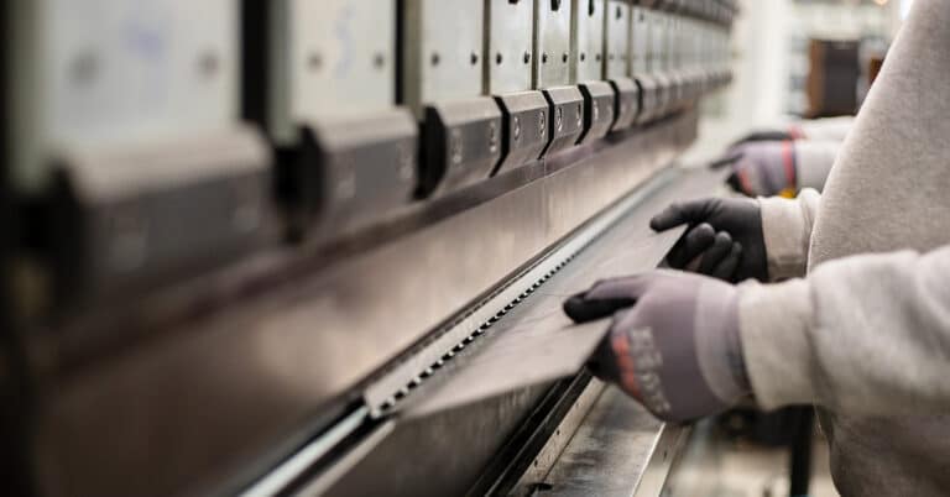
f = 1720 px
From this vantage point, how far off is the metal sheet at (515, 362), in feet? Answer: 4.2
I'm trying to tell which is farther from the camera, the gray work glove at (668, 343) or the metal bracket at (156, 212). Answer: gray work glove
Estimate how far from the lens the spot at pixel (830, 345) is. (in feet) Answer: 4.3
